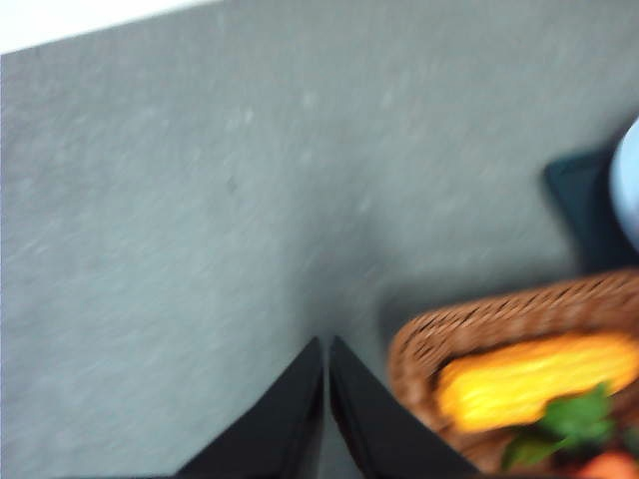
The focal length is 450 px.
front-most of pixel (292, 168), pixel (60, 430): pixel (60, 430)
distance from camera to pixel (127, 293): 41 cm
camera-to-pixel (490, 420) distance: 28 cm
